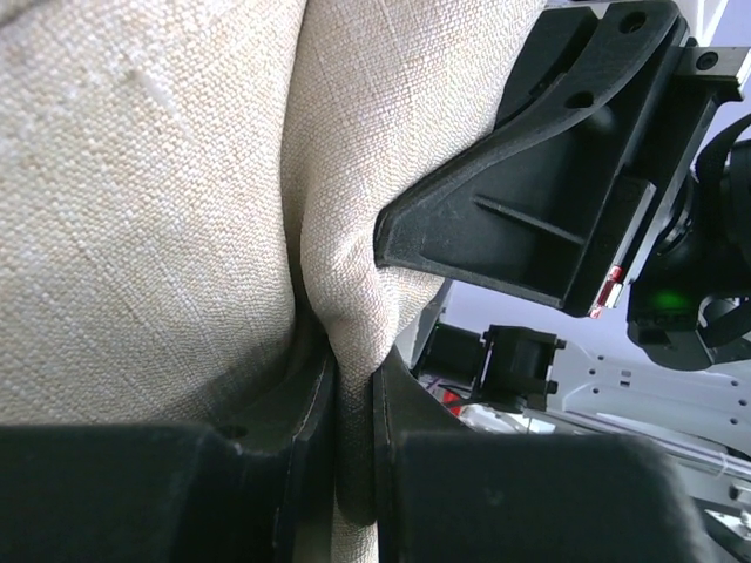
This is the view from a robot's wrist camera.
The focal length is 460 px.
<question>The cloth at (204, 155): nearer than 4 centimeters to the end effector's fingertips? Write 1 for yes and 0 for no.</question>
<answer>0</answer>
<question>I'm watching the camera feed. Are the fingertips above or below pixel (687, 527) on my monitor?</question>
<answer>above</answer>
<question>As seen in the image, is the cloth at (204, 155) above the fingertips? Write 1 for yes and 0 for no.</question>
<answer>1</answer>
